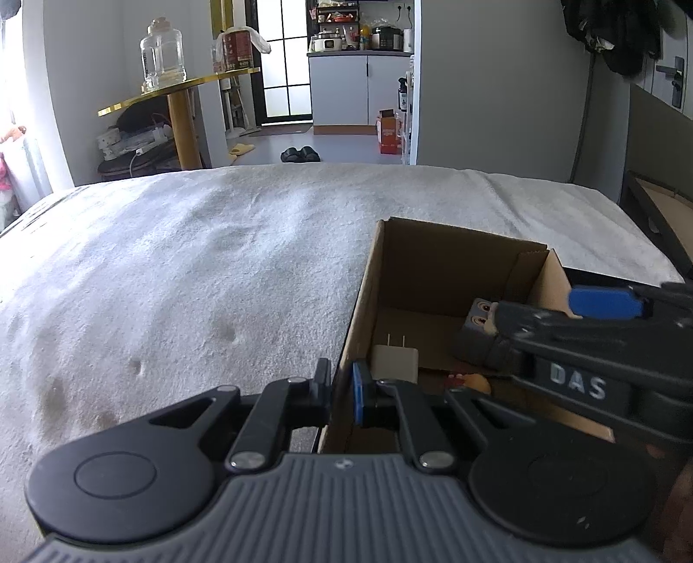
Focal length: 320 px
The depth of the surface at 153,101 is 45.2 inches.
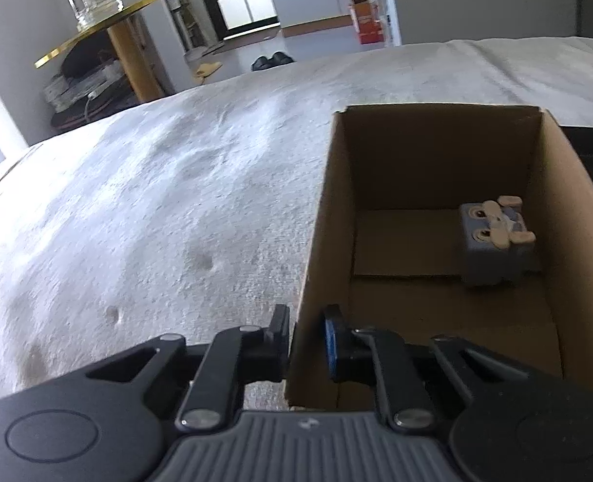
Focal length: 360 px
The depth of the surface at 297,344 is 4.6 inches.
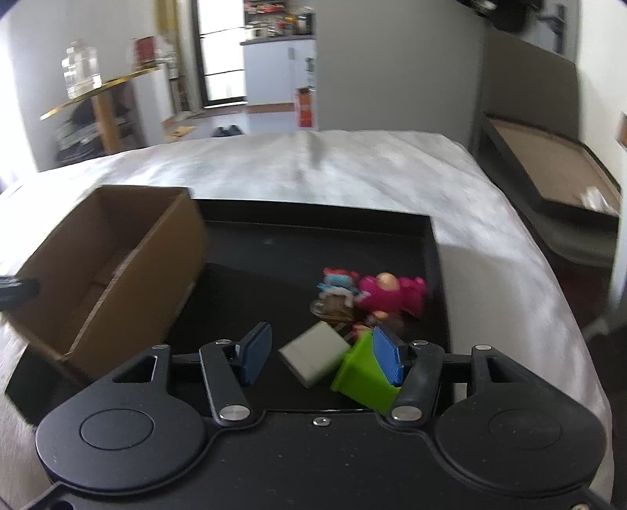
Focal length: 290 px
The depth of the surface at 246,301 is 10.0 inches.
